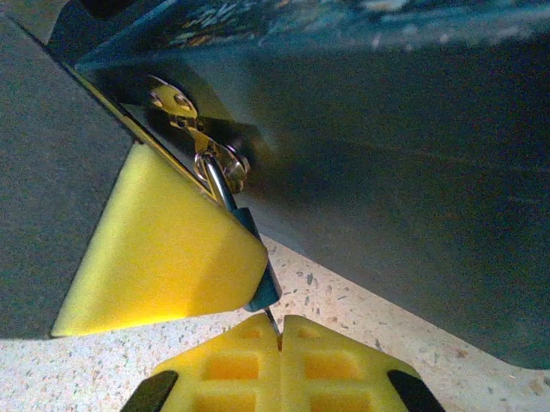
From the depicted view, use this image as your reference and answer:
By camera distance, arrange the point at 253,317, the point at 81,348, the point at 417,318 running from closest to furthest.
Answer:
the point at 253,317 → the point at 417,318 → the point at 81,348

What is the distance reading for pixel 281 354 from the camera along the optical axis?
7.0cm

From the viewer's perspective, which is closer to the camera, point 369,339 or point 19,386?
point 369,339

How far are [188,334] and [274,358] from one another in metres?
0.113

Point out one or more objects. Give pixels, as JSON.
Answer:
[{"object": "key", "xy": [270, 316]}]

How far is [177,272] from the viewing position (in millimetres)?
62

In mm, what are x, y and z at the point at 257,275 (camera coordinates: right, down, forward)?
(-4, 15, 77)

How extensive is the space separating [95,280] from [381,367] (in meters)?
0.054

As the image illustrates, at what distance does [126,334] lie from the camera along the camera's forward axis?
19.4 centimetres

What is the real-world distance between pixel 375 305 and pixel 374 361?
5.9 centimetres

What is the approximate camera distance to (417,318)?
0.371 feet

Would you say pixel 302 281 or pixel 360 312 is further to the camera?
pixel 302 281

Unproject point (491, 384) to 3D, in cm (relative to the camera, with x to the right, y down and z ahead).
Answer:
(6.1, 4.9, 9.4)

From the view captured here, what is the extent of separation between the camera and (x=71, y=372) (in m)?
0.204

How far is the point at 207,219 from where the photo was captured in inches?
2.54

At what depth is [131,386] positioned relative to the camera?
0.171m

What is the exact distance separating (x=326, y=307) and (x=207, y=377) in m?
0.076

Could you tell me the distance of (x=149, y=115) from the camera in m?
0.101
